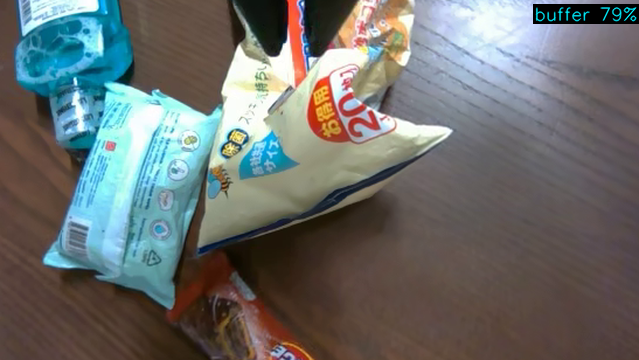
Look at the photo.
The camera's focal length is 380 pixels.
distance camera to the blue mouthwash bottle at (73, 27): 22.3 cm.
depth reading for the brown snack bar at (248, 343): 20.2 cm.
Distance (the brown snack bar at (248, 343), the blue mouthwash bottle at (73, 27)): 21.6 cm.
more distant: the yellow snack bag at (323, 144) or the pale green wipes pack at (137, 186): The pale green wipes pack.
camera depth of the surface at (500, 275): 20.8 cm.
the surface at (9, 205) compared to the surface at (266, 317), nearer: The surface at (266, 317).
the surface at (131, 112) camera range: 21.8 cm.
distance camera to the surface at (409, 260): 21.5 cm.
